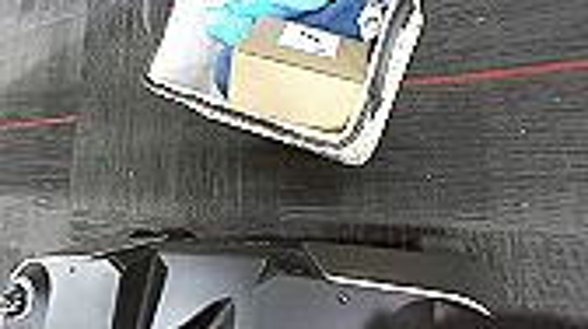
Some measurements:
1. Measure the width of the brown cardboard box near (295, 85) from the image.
Just about 159 mm.
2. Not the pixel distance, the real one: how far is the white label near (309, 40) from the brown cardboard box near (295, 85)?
That's roughly 89 mm.
